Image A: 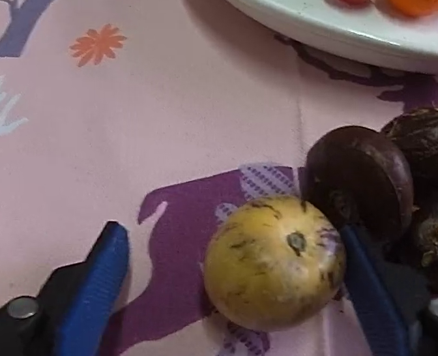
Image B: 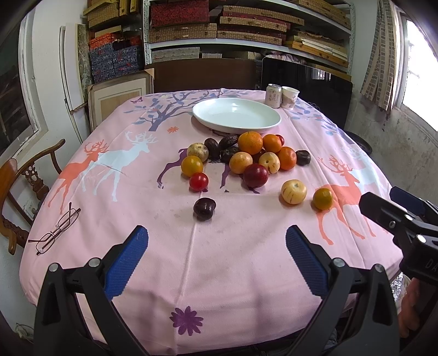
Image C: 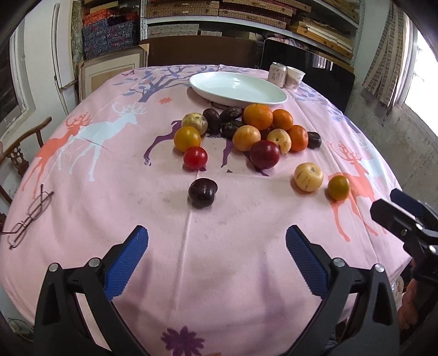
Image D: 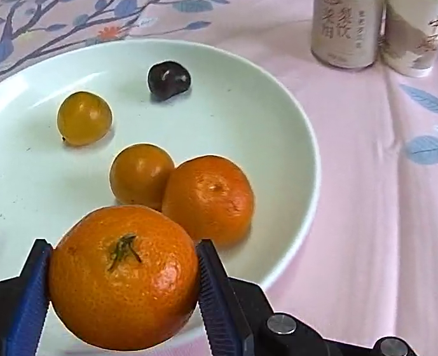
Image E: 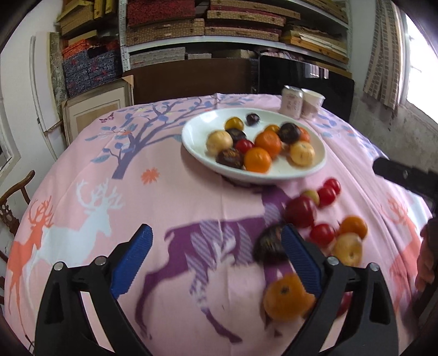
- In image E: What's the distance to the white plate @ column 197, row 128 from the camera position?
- Depth: 31.1 cm.
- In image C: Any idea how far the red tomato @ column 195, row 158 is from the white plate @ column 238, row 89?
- About 33.8 cm, straight-line.
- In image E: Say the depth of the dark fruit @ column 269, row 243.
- That's 14.1 cm.
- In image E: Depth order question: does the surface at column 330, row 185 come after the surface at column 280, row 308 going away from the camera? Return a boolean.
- True
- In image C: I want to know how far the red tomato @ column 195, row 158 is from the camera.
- It's about 20.5 cm away.
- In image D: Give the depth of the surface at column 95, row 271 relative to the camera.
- About 9.4 cm.
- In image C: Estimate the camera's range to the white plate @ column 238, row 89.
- Around 43.0 cm.
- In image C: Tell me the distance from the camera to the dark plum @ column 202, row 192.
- Somewhere near 17.2 cm.
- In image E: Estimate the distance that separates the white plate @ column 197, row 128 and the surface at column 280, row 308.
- It's about 30.5 cm.
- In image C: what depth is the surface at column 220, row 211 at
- Roughly 18.2 cm.
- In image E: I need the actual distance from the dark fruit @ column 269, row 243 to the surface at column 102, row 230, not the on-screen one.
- Roughly 19.2 cm in a straight line.
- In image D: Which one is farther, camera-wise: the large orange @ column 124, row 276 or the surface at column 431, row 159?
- The farther one is the surface at column 431, row 159.
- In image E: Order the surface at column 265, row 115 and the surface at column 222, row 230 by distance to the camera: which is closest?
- The surface at column 222, row 230 is closest.
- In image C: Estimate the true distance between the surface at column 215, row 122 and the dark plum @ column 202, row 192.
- Around 13.6 cm, point to point.
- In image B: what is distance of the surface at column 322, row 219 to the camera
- The surface at column 322, row 219 sits about 22.8 cm away.
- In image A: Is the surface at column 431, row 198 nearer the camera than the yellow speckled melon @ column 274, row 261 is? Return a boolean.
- False
